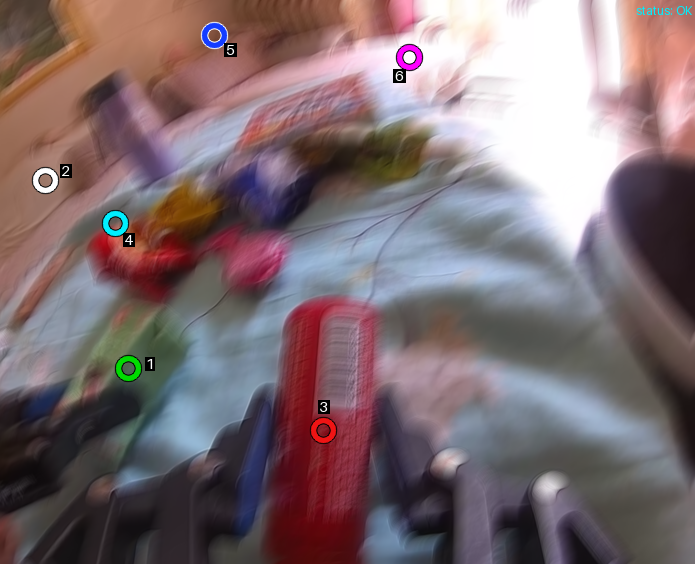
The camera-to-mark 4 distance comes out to 41.8 centimeters.
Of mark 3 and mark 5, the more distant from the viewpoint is mark 5.
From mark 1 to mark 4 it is 37.9 centimeters.
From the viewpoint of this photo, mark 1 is 14.3 centimeters away.
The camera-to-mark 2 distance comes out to 140.2 centimeters.
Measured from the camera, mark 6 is 127.6 centimeters away.
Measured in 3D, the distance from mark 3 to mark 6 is 158.9 centimeters.
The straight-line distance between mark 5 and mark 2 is 171.4 centimeters.
